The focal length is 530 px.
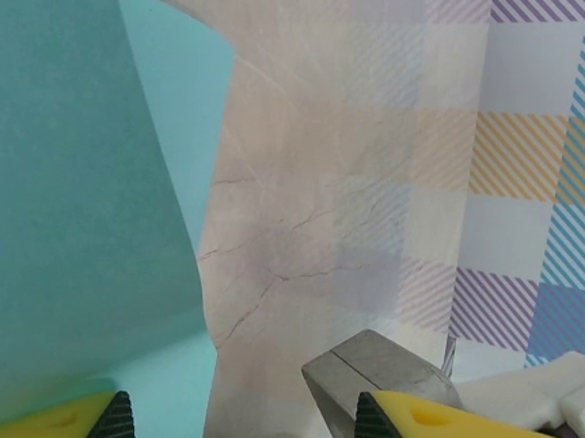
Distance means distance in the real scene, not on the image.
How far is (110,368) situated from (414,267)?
0.283 m

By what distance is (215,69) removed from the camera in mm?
114

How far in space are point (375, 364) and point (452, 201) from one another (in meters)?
0.338

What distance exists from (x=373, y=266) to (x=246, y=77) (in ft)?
0.514

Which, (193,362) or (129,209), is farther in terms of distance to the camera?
(193,362)

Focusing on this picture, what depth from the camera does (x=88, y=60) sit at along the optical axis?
0.263 feet

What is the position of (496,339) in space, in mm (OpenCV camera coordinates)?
(231, 138, 632)

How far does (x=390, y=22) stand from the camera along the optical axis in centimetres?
22.7

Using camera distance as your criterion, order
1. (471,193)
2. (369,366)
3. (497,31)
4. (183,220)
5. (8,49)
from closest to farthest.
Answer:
1. (8,49)
2. (183,220)
3. (369,366)
4. (497,31)
5. (471,193)

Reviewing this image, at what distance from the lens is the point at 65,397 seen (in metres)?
0.086

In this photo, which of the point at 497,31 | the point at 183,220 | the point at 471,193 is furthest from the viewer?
the point at 471,193

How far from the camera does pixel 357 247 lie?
235 mm

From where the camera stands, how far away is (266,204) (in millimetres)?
150

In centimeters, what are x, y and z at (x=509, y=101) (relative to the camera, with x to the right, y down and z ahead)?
(21.7, -11.9, 55.8)

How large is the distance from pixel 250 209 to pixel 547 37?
49.5cm

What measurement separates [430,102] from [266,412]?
21.7 centimetres

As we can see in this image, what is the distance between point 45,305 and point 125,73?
40 millimetres

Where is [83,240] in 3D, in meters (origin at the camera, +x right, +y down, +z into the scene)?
(-0.034, 0.004, 0.085)

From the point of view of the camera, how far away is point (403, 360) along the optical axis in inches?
5.32

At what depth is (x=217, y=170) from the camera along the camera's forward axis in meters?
0.125

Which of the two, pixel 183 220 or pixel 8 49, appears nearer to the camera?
pixel 8 49

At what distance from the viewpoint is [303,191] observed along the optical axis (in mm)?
173
